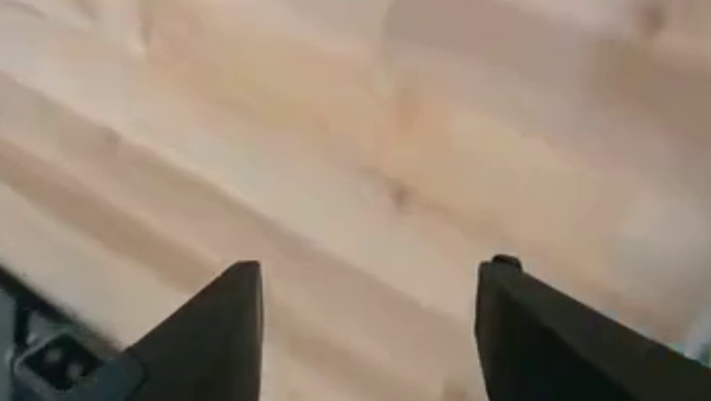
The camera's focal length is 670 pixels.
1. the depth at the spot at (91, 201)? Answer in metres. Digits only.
0.391
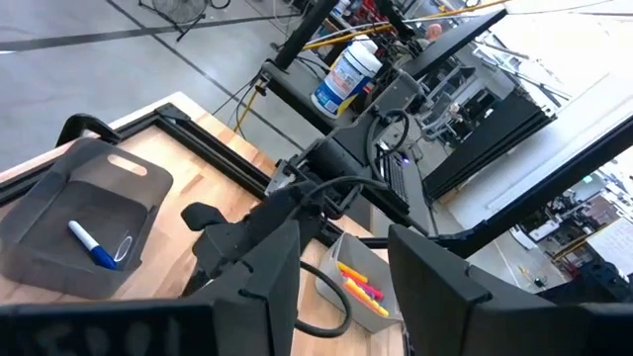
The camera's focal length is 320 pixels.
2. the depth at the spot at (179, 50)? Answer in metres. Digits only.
2.783
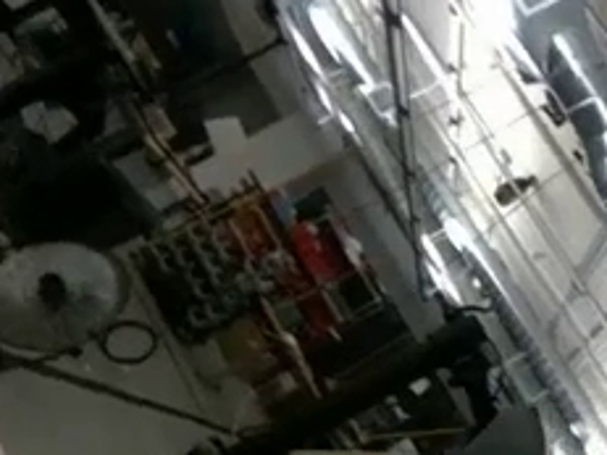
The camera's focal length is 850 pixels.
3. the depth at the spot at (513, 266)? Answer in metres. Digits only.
5.239
